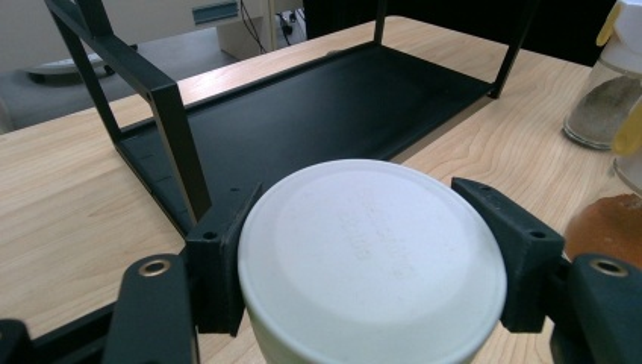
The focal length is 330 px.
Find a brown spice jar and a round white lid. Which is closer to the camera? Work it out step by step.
Brown spice jar: at (604, 229), depth ≈ 20.2 cm
Round white lid: at (373, 273), depth ≈ 5.9 cm
Depths: 5.9 < 20.2
Closer to the camera: round white lid
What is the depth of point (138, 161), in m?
0.300
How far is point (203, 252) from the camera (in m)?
0.066
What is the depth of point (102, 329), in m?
0.063
